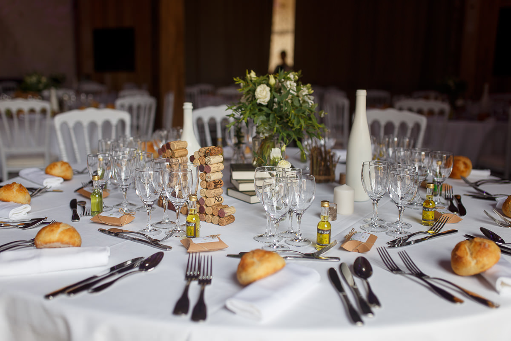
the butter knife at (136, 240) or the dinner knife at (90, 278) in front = the dinner knife
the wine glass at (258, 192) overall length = 0.15 meters
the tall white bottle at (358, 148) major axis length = 0.27 meters
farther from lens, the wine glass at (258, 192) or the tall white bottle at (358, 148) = the tall white bottle
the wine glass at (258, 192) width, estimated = 0.07 meters
